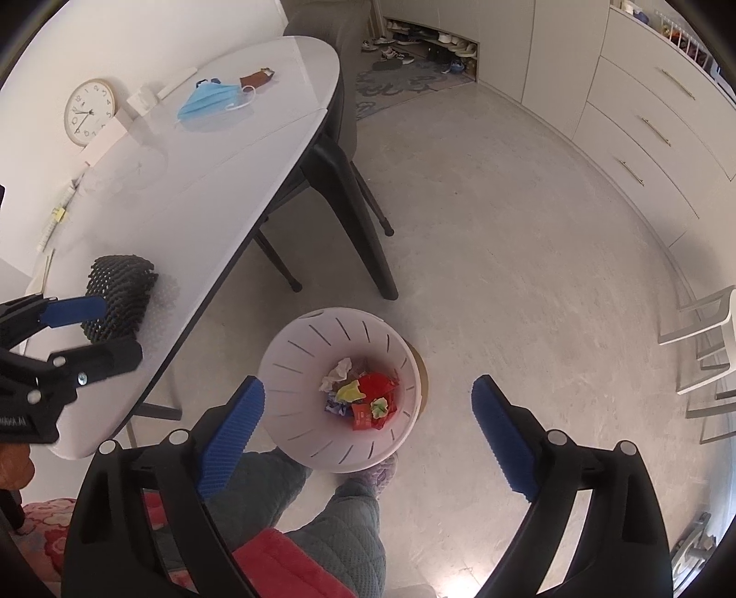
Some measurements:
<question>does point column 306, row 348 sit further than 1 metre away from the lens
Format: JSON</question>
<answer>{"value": false}</answer>
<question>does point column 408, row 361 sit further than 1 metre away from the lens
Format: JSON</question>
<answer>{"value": false}</answer>
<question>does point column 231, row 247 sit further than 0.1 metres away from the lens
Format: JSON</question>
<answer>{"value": true}</answer>
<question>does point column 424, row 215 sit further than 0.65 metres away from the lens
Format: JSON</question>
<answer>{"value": true}</answer>
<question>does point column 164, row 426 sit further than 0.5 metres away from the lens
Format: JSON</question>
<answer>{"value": true}</answer>
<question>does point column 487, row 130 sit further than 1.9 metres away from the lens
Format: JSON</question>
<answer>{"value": false}</answer>
